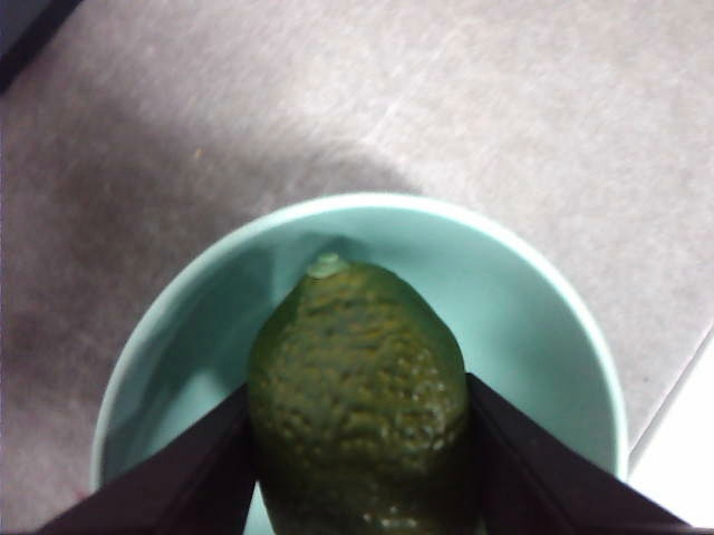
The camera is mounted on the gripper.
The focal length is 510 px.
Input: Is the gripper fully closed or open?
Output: Open, around an object
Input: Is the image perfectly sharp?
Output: No, the image is somewhat soft and grainy.
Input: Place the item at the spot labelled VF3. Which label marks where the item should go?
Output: The item should go to the spot labelled VF3.
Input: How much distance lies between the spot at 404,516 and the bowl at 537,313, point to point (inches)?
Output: 2.7 inches
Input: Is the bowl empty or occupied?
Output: Occupied
